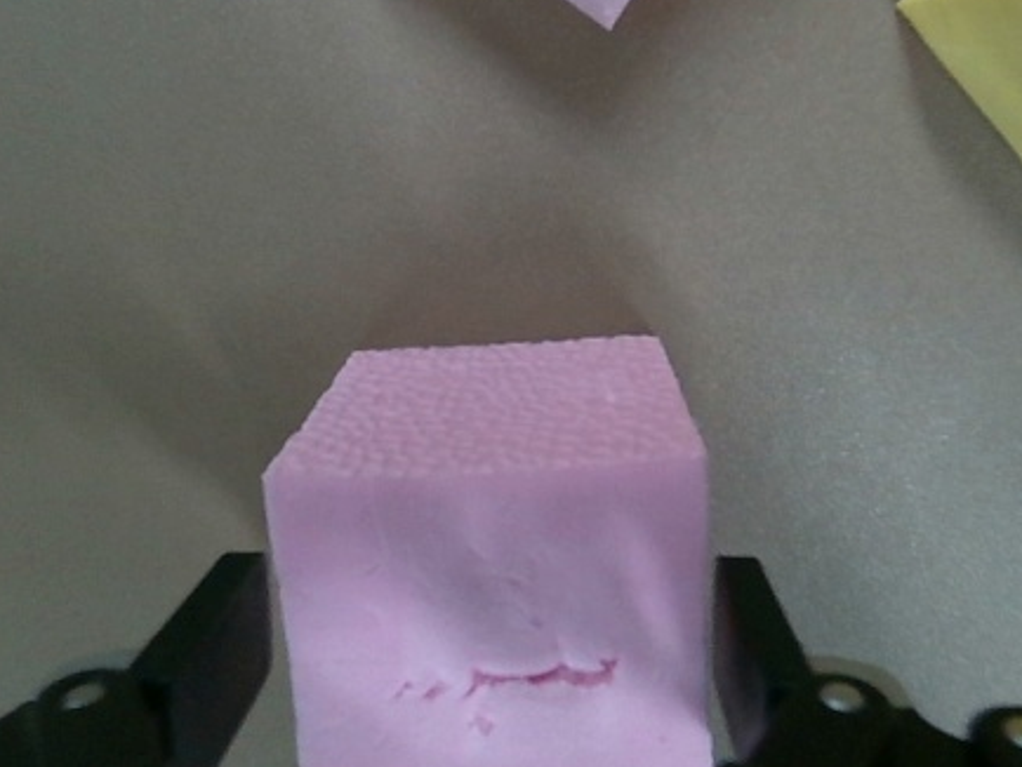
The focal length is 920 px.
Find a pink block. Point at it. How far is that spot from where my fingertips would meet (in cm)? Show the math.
Where the fingertips would meet: pixel (489, 620), depth ≈ 16.4 cm
Pink block: pixel (488, 511), depth ≈ 12.0 cm
Forward = object depth - fingertip depth = 12.0 - 16.4 = -4.4 cm
Right of the fingertips ≈ 0.3 cm
Down from the fingertips ≈ -3.1 cm
Total distance = sqrt(forward^2 + right^2 + down^2) = sqrt((-4.4)^2 + 0.3^2 + (-3.1)^2) = 5.4 cm
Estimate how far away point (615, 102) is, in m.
0.170
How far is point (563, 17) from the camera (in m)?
0.168
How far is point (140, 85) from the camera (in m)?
0.170
